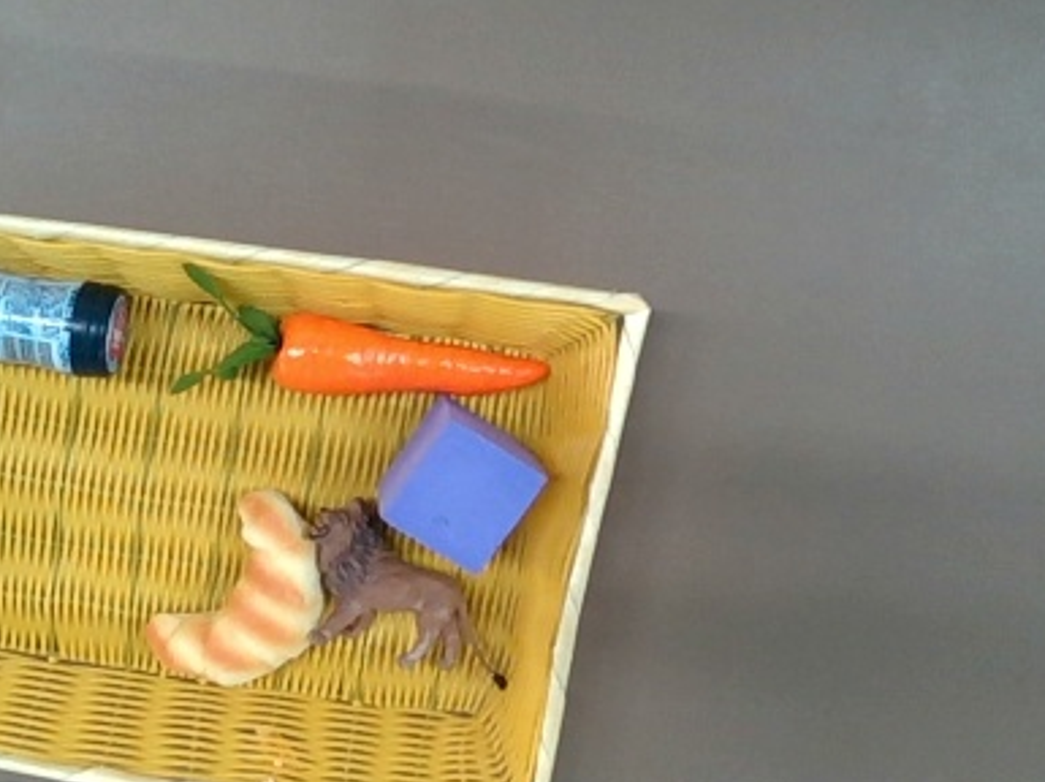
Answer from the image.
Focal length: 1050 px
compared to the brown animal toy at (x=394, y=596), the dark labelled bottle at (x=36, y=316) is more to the left in this shot.
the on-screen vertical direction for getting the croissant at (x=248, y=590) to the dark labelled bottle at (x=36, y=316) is up
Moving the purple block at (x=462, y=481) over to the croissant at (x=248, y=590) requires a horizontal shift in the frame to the left.
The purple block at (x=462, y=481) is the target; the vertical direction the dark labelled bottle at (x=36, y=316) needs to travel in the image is down.
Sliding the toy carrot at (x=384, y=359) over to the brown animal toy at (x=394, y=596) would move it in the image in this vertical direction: down.
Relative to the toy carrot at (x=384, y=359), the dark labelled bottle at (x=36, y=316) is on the left in the image.
